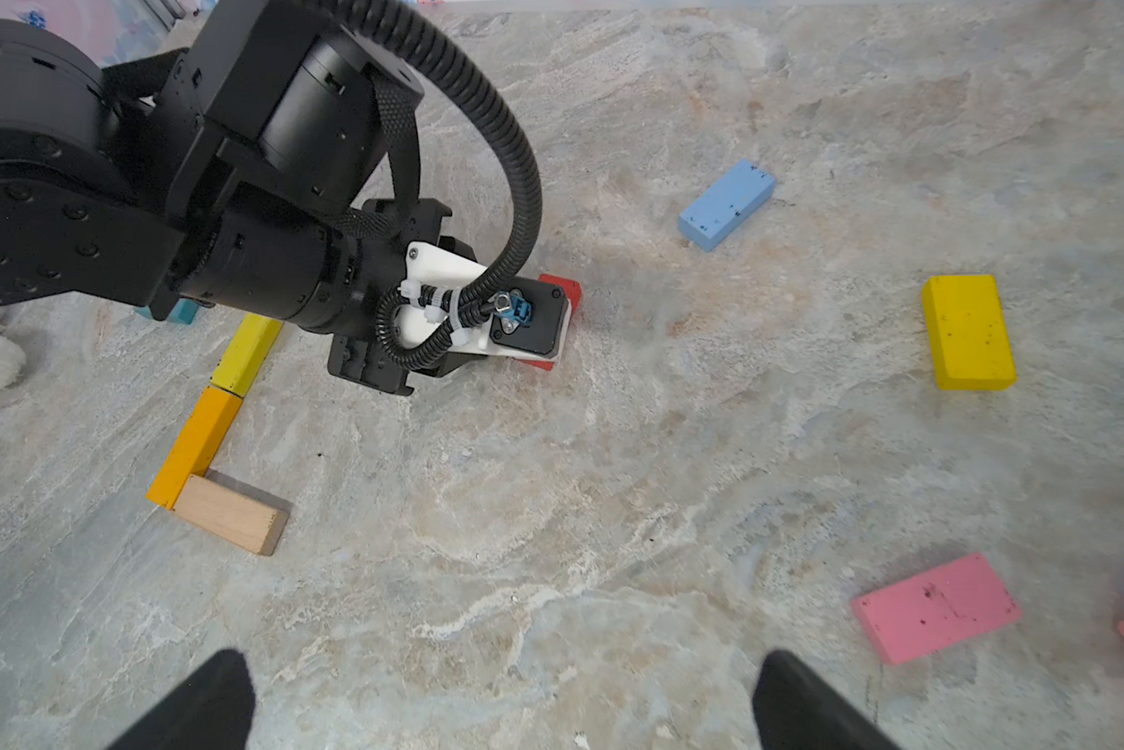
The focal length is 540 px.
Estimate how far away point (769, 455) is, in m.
0.315
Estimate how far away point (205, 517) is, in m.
0.383
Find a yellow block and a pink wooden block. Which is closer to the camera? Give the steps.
Yellow block: pixel (966, 322), depth ≈ 30.0 cm
Pink wooden block: pixel (950, 605), depth ≈ 25.5 cm
Depths: 25.5 < 30.0
Closer to the camera: pink wooden block
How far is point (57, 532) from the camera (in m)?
0.434
